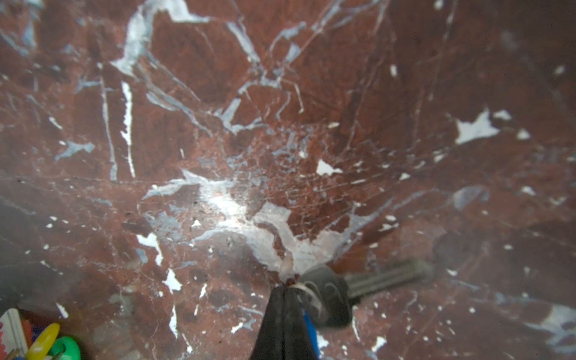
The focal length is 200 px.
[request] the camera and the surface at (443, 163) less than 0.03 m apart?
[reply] Nope.
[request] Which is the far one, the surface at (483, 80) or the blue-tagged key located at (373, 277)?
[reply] The blue-tagged key located at (373, 277).
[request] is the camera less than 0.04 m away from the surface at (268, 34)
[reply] Nope.
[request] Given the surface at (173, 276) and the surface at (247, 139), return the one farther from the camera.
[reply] The surface at (173, 276).
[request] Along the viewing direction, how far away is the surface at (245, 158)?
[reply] Approximately 0.080 m.
